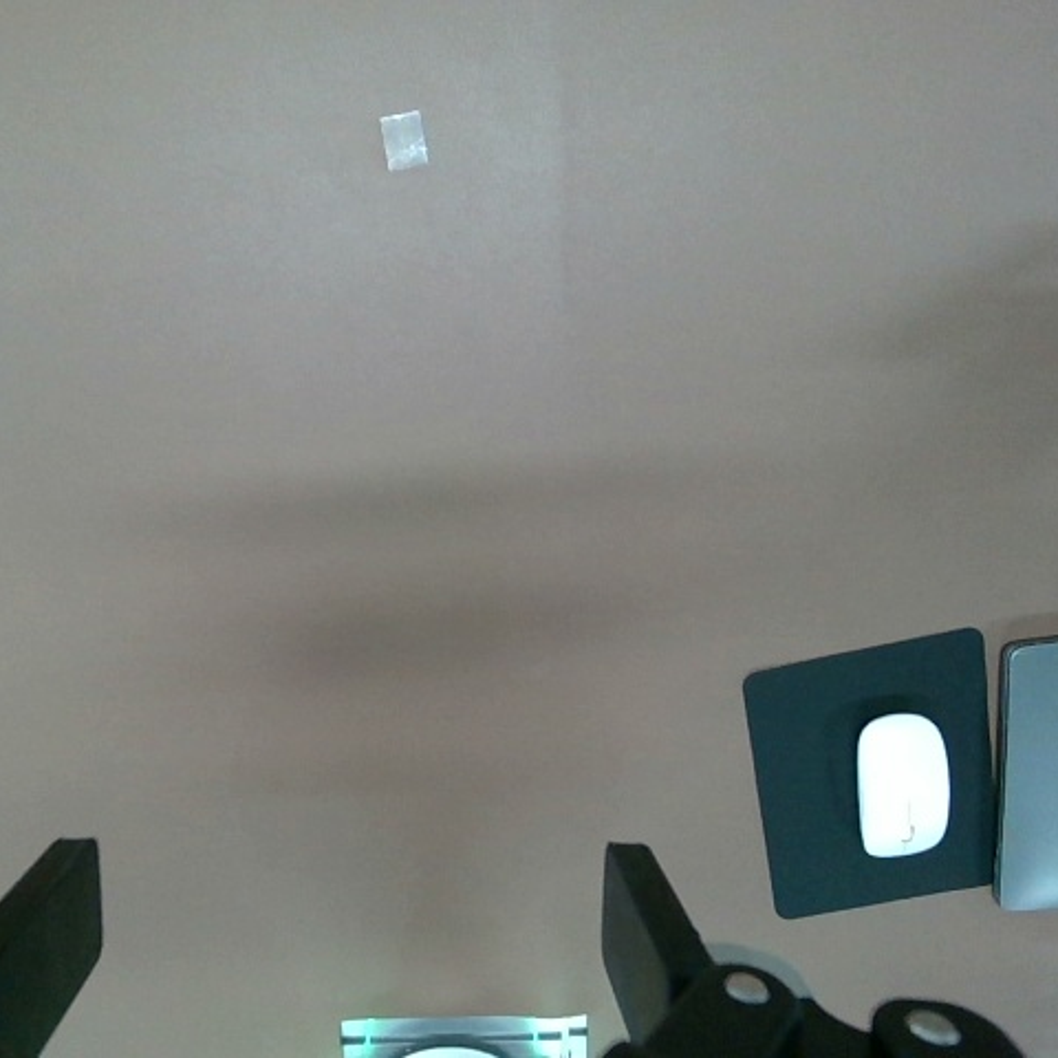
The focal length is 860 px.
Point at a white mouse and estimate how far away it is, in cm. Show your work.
Location: (902, 765)
Endpoints: (858, 784), (948, 784)
Apparent size = 948 − 858 = 90 px
True size ≈ 6.0 cm
Depth = focal length × true size ÷ apparent size = 860 × 6.0 ÷ 90 = 57.3 cm
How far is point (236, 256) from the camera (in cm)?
52.4
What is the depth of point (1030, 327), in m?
0.517
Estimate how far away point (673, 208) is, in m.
0.508
